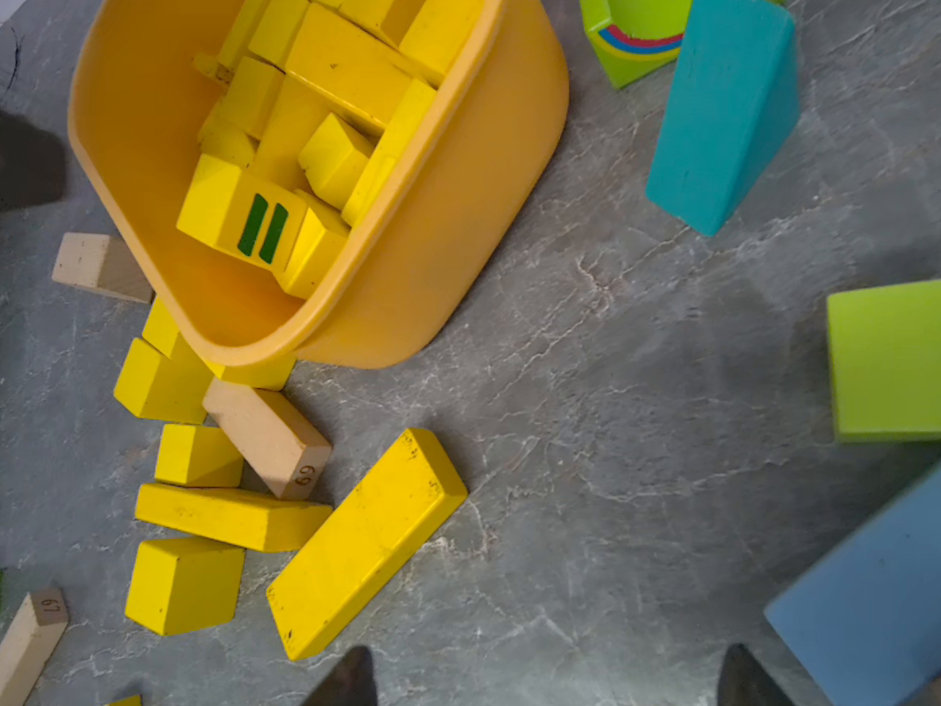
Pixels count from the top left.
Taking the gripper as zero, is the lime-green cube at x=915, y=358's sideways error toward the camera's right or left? right
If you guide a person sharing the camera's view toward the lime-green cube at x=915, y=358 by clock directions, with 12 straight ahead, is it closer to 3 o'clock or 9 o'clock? 3 o'clock
